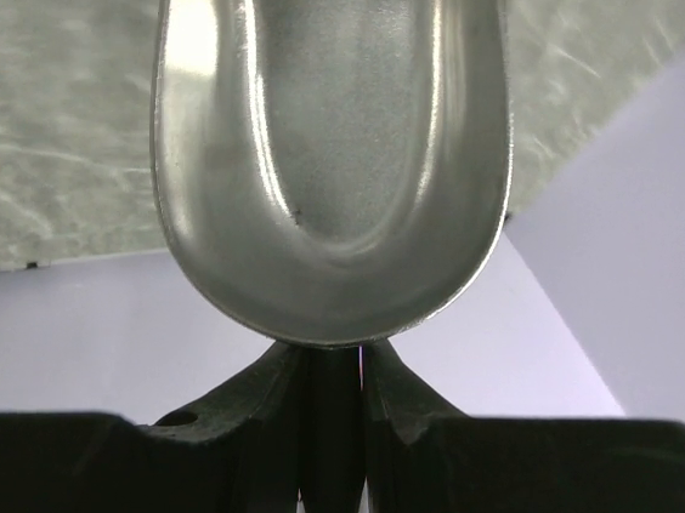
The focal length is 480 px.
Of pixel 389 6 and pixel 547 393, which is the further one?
pixel 547 393

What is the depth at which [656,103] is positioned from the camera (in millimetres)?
570

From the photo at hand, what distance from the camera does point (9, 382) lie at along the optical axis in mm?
397

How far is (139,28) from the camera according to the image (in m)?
0.282

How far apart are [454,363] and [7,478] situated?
57.4cm

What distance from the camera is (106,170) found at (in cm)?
35.8

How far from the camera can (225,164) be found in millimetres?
120

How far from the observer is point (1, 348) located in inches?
16.14

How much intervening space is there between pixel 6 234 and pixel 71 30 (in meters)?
0.184

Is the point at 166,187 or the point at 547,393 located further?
the point at 547,393

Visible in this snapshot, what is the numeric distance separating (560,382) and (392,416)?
0.628 m

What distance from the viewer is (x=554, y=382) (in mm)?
611

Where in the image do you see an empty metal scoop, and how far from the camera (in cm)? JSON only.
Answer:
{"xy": [332, 148], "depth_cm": 12.6}

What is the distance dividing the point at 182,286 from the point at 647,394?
1.930 ft

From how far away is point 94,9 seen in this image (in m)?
0.264

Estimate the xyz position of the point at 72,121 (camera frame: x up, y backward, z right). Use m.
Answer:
(0.088, -0.314, -0.176)

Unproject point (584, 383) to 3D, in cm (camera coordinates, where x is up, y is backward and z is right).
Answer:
(-17.2, -62.9, 32.7)

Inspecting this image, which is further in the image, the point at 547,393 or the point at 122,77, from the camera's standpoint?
the point at 547,393
